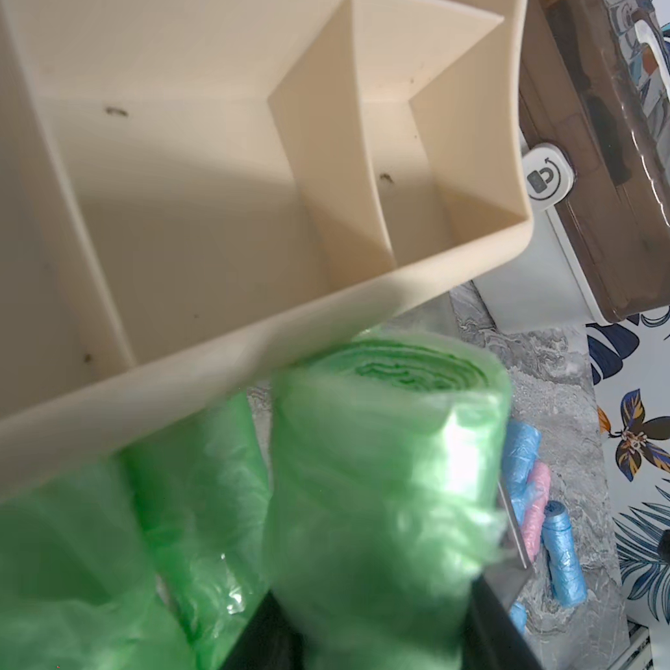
- Of left or right, which half of the picture lacks the part of the brown-lidded box at (597,99)?
= left
- Relative to the brown-lidded box at (597,99), is steering to the left a move toward or away from it?
= away from
